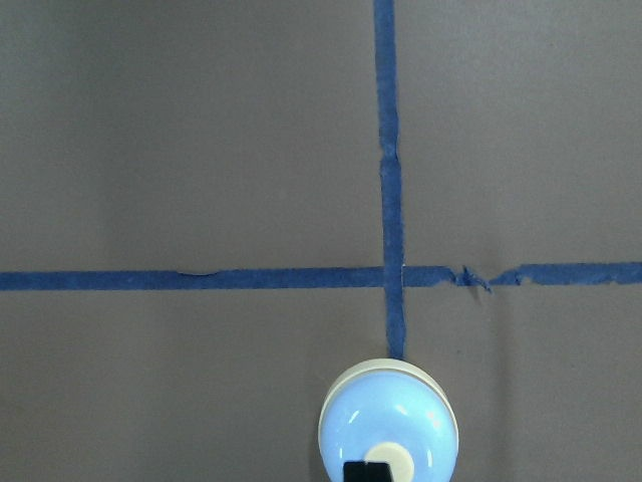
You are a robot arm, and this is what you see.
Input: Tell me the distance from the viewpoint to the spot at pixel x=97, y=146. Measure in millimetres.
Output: 243mm
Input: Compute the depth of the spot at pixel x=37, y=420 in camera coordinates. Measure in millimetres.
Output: 244mm
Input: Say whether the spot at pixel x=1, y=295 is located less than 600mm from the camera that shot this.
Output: Yes
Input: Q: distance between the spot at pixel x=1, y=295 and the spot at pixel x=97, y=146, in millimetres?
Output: 96mm
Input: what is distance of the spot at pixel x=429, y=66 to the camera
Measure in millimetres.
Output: 226mm
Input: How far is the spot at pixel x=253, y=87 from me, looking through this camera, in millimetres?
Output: 235mm
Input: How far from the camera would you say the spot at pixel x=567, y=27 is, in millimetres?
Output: 220mm
